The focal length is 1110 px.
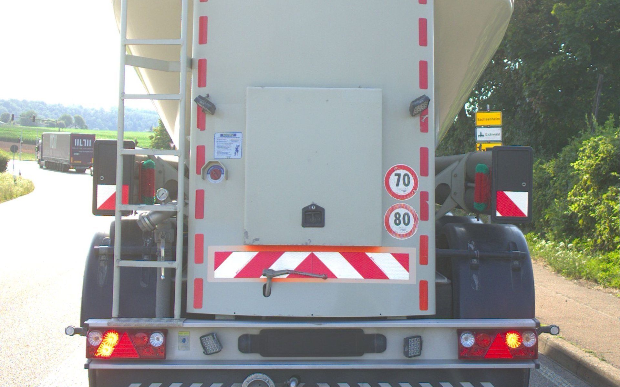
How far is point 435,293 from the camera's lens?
19.5ft

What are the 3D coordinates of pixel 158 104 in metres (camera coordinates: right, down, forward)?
(-1.00, -0.57, 7.42)

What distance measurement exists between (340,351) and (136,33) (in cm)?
231

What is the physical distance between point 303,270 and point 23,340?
504 cm

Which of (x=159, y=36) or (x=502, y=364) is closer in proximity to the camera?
(x=502, y=364)

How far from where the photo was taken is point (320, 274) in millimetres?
5853

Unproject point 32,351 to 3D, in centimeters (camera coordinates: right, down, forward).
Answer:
(-235, 137, 945)

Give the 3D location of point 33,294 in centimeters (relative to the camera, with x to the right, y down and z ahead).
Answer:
(-336, 128, 1351)

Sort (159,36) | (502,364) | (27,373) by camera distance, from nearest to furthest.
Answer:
(502,364)
(159,36)
(27,373)

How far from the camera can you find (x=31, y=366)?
8650 millimetres

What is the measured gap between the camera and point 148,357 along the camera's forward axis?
5823 mm

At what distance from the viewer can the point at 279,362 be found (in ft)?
19.5

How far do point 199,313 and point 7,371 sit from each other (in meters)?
3.12

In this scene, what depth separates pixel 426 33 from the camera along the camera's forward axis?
6109mm

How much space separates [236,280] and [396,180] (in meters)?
1.00

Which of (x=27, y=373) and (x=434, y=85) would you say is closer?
(x=434, y=85)

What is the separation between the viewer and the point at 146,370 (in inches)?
230

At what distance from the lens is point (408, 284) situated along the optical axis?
19.4ft

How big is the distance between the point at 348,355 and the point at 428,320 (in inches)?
18.3

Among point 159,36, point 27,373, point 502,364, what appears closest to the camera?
point 502,364

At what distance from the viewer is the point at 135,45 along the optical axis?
6848 millimetres

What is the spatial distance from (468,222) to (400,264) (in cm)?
218

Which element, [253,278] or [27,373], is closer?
[253,278]
